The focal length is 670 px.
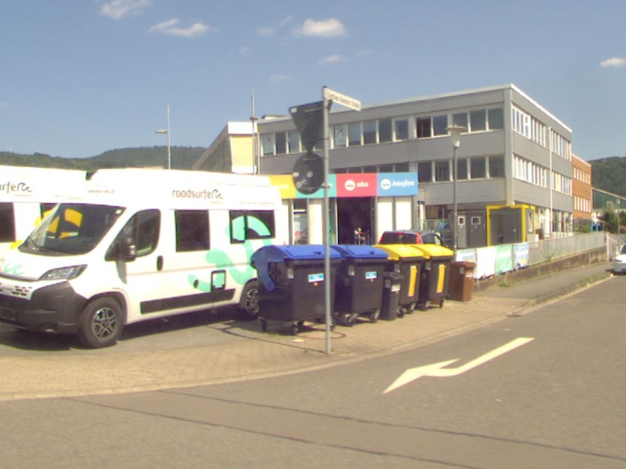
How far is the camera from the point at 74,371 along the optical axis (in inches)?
314

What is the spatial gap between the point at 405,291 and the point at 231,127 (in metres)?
46.2

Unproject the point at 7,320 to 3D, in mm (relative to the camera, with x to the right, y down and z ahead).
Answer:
(-4389, 1178, 9483)

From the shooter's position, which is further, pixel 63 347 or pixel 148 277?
pixel 148 277

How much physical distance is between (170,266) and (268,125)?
1913 inches

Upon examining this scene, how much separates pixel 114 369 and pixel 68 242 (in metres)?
2.73

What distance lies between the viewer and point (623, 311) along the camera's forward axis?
15.8 metres

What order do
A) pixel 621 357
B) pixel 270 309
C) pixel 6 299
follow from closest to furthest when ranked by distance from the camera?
pixel 621 357 < pixel 6 299 < pixel 270 309

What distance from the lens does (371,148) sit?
5320cm

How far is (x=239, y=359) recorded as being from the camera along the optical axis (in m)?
9.13

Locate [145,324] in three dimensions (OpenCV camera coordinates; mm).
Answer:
(-2950, 1528, 11685)

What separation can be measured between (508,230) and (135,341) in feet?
123

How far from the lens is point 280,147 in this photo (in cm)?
6591

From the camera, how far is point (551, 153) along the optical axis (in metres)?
57.8

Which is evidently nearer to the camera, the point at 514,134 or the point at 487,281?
the point at 487,281

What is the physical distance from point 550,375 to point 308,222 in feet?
105

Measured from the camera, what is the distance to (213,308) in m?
11.7

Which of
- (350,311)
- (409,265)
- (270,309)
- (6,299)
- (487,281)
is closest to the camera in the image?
(6,299)

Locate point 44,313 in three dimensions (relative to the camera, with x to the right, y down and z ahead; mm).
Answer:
(-3687, 1035, 9088)

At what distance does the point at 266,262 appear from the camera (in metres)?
11.3

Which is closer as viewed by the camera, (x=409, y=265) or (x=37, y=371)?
(x=37, y=371)

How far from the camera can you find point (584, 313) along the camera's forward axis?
1552 centimetres

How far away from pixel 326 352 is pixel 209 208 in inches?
131
